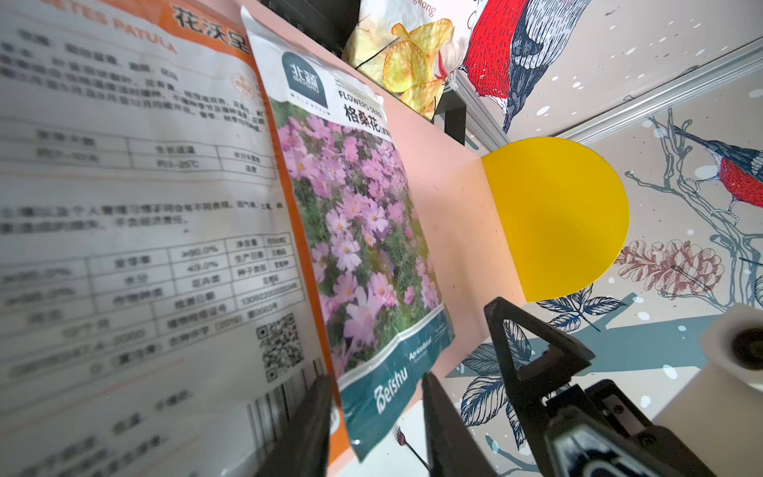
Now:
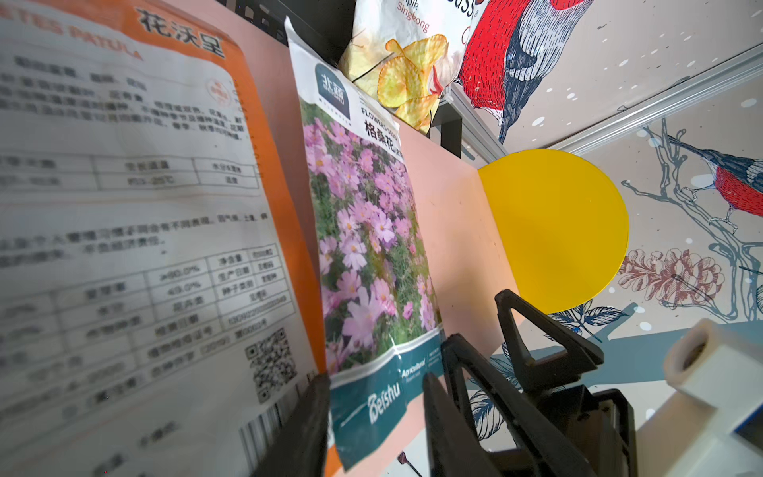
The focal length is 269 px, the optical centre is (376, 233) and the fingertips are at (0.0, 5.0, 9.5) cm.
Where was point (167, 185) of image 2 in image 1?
[192, 169]
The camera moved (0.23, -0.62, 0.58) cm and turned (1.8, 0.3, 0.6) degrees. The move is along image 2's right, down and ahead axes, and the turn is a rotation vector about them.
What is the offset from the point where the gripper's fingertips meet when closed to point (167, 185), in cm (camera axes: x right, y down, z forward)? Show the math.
Same point in image 1: (192, 169)
Lens distortion: small
With the camera's turn undone = (192, 169) rotated by (-1.8, -0.3, -0.6) degrees = (191, 180)
Disparity in x = 191 - 167 = 24 px
Pixels from centre = 191 - 376 = -185 px
Depth = (focal length × move right - pixels from centre × move ahead) / disparity = (269 × 0.23 - (-185) × 0.58) / 24 = (61.87 - (-107.3)) / 24 = 169.17 / 24 = 7.0 cm
Right of the camera = (x - centre x) × depth / focal length = (167 - 376) × 7.0 / 269 = -5.4 cm
Down from the camera = (y - centre y) × depth / focal length = (185 - 233) × 7.0 / 269 = -1.2 cm
Offset = (right, down, depth) - fingertips = (-5.4, -1.2, 7.0) - (0.0, 5.0, 9.5) = (-5.4, -6.2, -2.5) cm
Is that point where the fingertips would close? no
